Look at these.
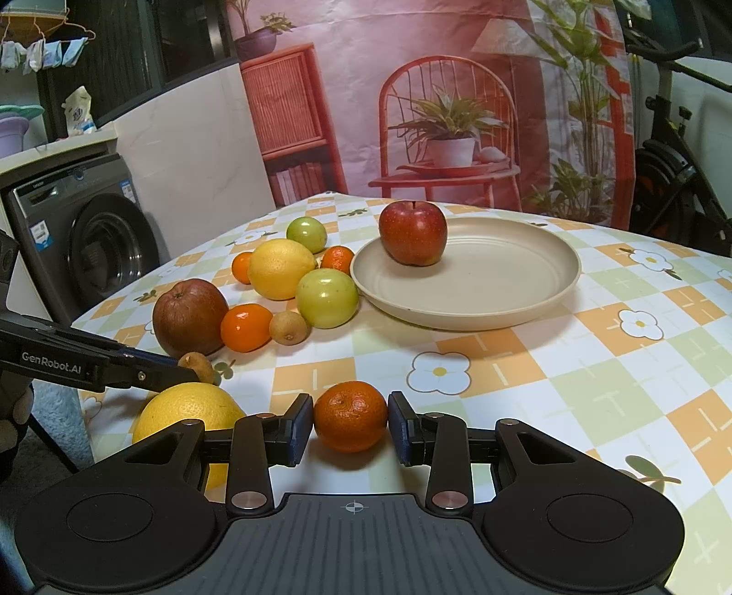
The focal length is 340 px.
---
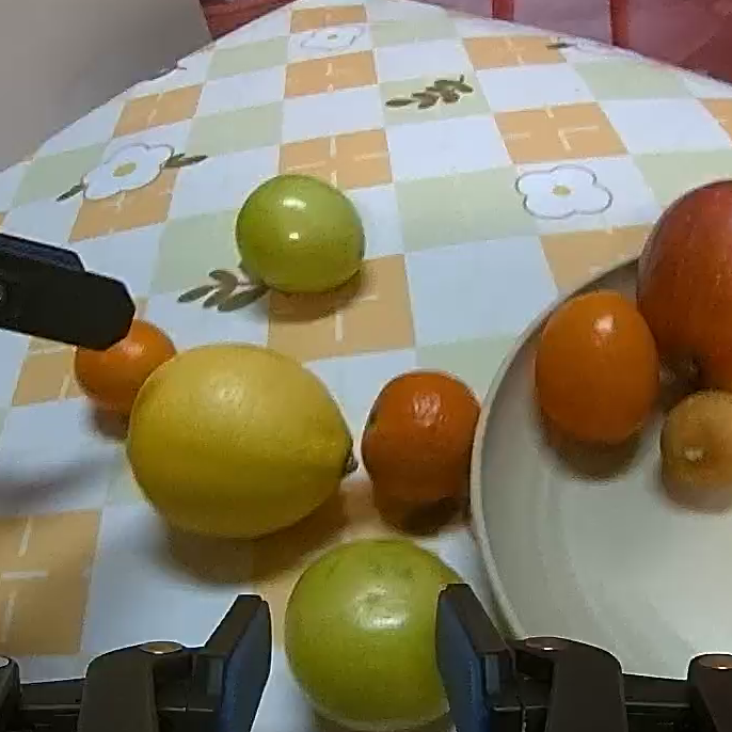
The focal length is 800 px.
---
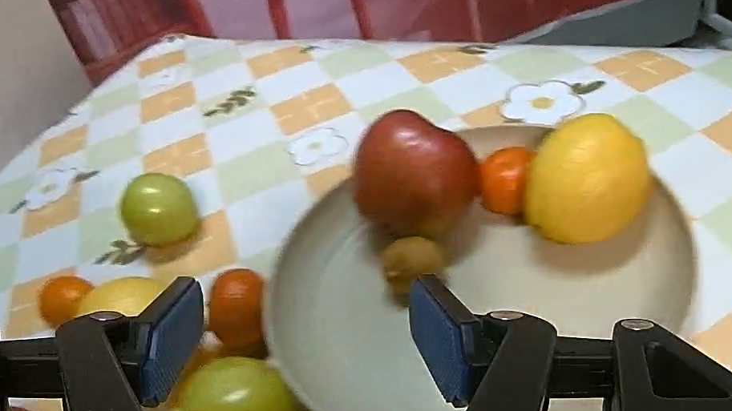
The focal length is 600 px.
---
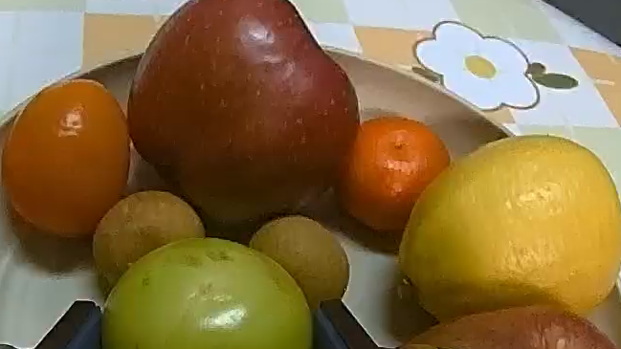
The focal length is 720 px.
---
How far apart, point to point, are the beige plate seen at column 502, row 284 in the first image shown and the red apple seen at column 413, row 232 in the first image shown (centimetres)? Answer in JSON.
{"estimate_cm": 8.8}
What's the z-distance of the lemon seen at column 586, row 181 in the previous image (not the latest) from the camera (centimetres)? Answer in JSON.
{"estimate_cm": 23.8}
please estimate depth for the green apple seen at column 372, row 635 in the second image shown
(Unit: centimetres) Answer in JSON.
{"estimate_cm": 15.0}
